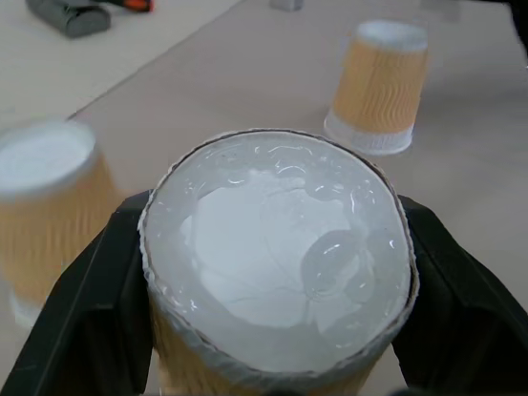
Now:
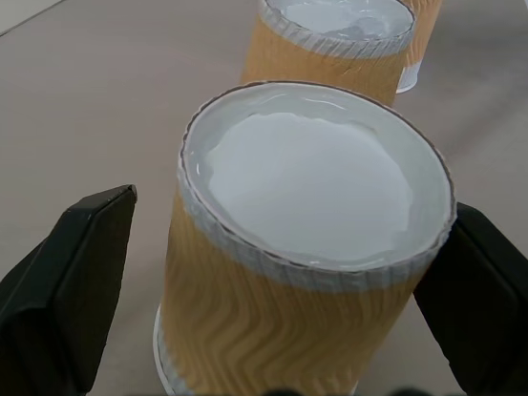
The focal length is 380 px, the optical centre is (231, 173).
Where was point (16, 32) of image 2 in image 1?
[82, 111]
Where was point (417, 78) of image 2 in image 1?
[411, 140]
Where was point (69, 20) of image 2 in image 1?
[122, 99]
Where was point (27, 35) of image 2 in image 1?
[90, 114]
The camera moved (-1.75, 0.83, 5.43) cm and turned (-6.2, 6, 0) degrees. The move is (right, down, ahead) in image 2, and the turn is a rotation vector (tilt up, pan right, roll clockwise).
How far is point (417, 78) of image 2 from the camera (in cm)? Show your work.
Same point in image 1: (411, 140)
Lens distortion: small
Corrected for the turn = (411, 140) rotated by (6.2, -6, 0) degrees = (367, 100)
Shift in x = 367 - 417 = -50 px
Pixels from centre = 367 - 231 = 136 px
Depth = (focal length · move right - pixels from centre · move ahead) / shift = (380 · (-1.75) - 136 · 5.43) / (-50) = (-665 - 738.48) / (-50) = -1403.48 / (-50) = 28.1 cm
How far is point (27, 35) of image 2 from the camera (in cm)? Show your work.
Same point in image 1: (90, 114)
Lens distortion: small
Corrected for the turn = (90, 114) rotated by (6.2, -6, 0) degrees = (39, 67)
Shift in y = 67 - 35 = 32 px
Pixels from centre = 67 - 173 = -106 px
Depth = (focal length · move down - pixels from centre · move ahead) / shift = (380 · 0.83 - (-106) · 5.43) / 32 = (315.4 - (-575.58)) / 32 = 890.98 / 32 = 27.8 cm
